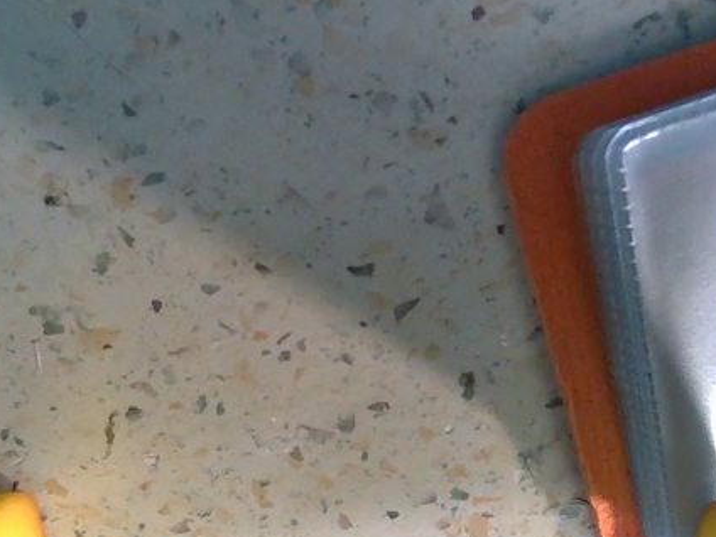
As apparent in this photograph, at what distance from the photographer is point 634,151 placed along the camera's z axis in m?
0.069

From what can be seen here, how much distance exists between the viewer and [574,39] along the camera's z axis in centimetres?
7.3

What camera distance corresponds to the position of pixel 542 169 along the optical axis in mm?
77

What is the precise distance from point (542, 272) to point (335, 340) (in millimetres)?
27

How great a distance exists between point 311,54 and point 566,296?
0.139ft

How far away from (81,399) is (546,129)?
6.7 centimetres

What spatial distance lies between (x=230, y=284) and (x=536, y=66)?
0.144 ft

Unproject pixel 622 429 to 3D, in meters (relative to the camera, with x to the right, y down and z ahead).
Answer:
(0.036, 0.022, 0.090)

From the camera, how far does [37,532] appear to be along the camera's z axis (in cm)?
9.2

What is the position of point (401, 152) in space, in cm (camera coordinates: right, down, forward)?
(0.5, -1.3, 7.7)

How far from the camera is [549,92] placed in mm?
75

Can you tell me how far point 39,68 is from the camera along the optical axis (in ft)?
0.235

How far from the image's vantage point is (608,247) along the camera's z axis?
76 mm

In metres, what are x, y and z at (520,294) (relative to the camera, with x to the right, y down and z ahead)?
(0.021, 0.003, 0.083)

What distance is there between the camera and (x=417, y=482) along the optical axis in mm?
92

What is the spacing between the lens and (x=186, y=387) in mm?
86

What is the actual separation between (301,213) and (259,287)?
11 millimetres

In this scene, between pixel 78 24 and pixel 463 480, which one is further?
pixel 463 480

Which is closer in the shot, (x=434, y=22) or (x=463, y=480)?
(x=434, y=22)

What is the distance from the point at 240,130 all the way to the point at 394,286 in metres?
0.026
